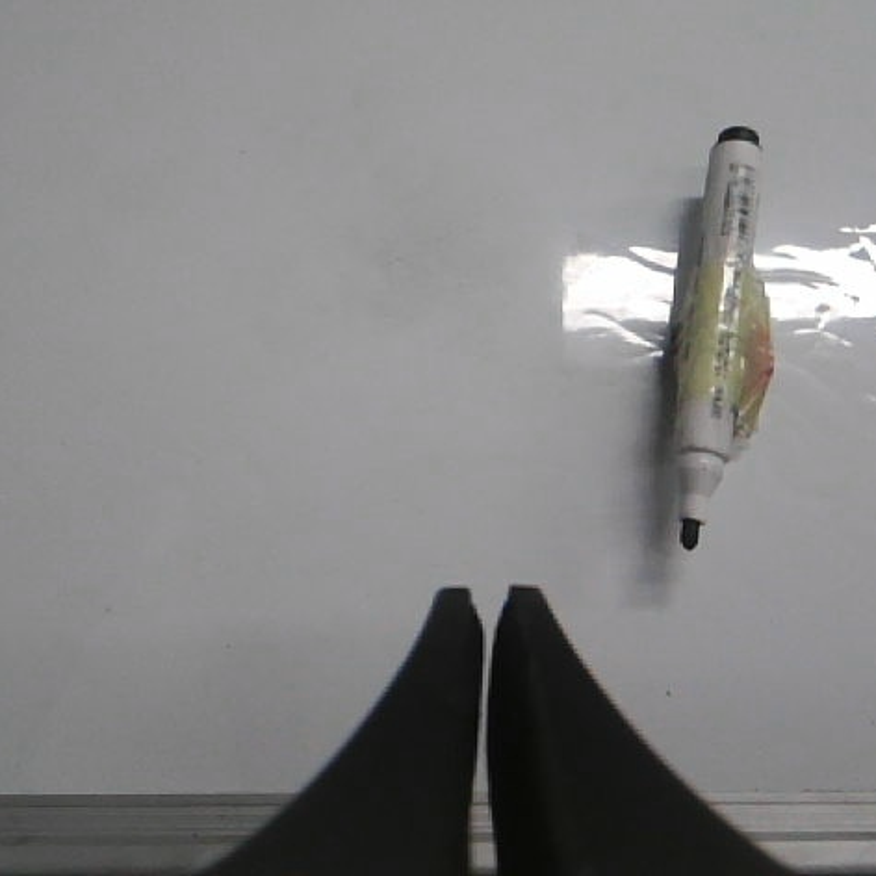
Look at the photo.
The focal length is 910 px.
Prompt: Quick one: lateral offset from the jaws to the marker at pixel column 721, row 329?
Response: 6.7 cm right

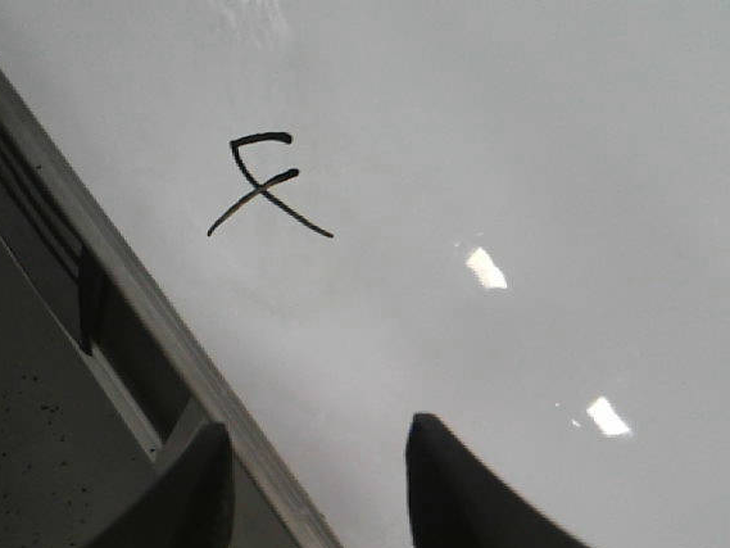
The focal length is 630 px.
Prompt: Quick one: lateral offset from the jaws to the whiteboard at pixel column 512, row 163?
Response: 8.1 cm right

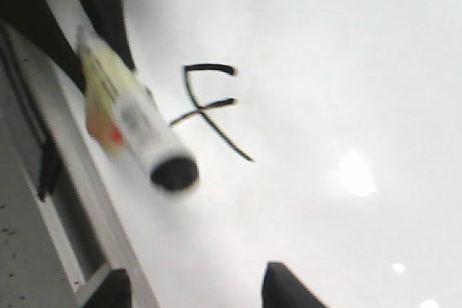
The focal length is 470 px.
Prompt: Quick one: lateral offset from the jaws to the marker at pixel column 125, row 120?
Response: 2.6 cm left

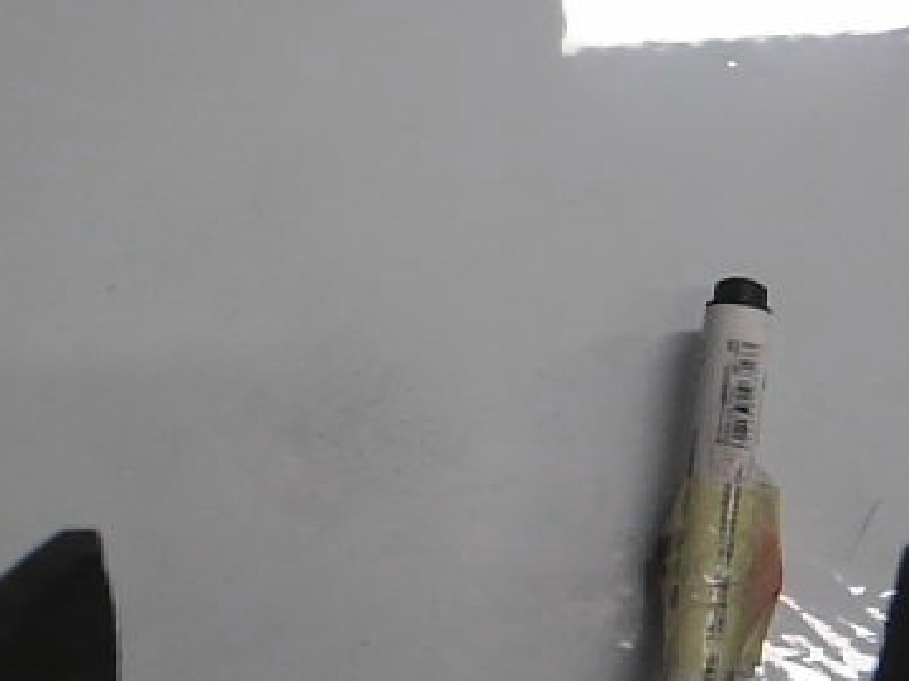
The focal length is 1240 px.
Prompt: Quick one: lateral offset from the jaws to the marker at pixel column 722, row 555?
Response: 5.3 cm right

